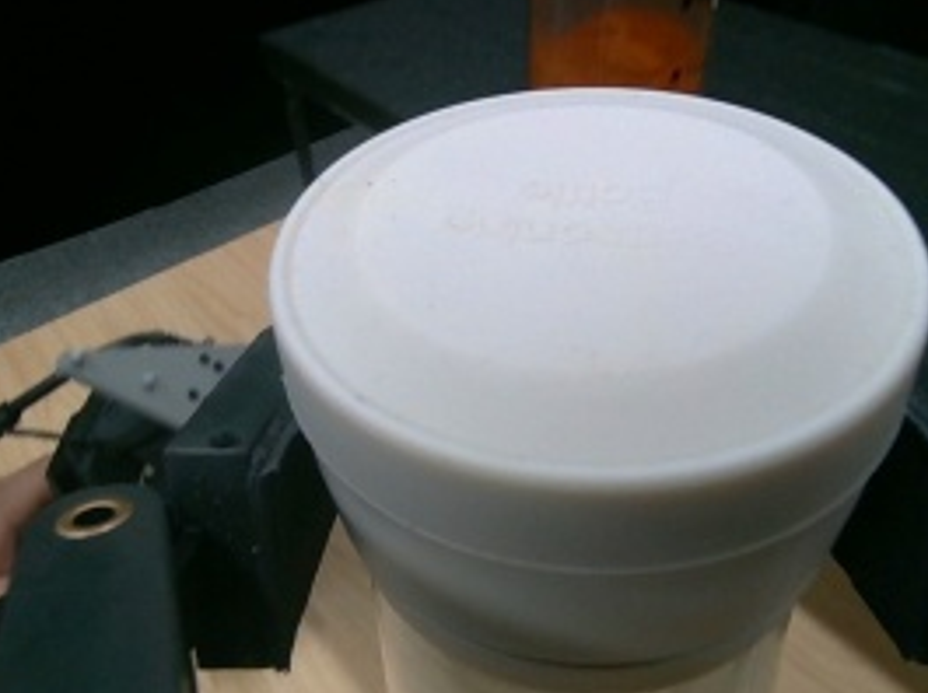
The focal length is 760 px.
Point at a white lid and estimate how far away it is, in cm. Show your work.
Location: (604, 278)
Opposite edges: (278, 327), (926, 327)
Size in pixels = 926 - 278 = 648 px
Physical size ≈ 5.2 cm
Depth = focal length × physical size / size in pixels = 760 × 5.2 / 648 = 6.1 cm
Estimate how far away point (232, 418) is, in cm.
7.5
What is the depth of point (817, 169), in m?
0.075
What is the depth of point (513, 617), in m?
0.062
